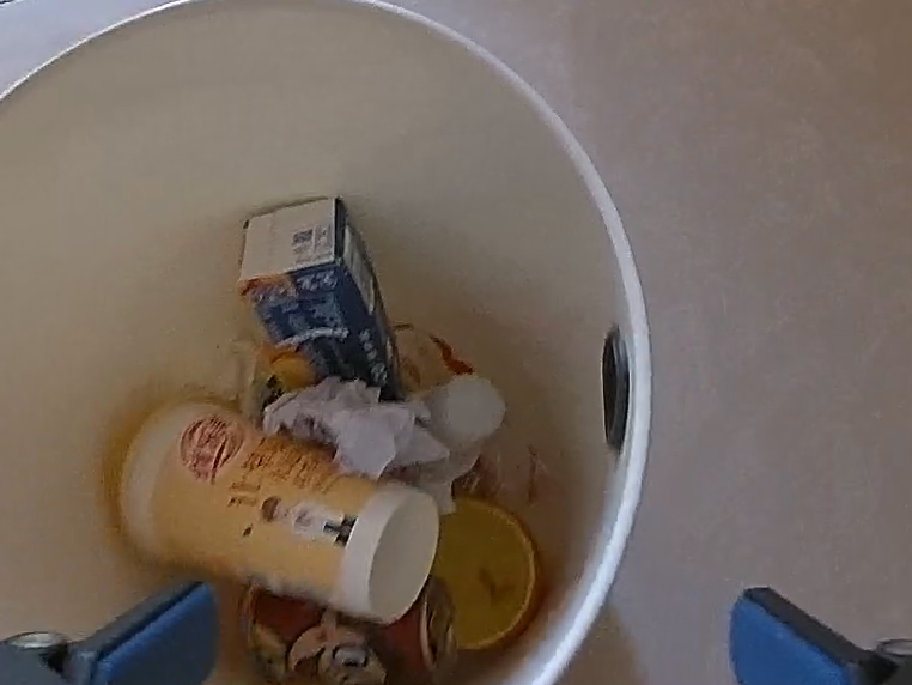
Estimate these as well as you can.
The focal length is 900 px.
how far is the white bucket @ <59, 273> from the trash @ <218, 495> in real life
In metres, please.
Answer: 0.111 metres.
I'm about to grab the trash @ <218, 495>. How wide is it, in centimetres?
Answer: 6.1 centimetres.
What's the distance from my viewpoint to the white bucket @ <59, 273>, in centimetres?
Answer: 29.9 centimetres.
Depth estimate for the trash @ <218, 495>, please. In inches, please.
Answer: 13.9 inches.
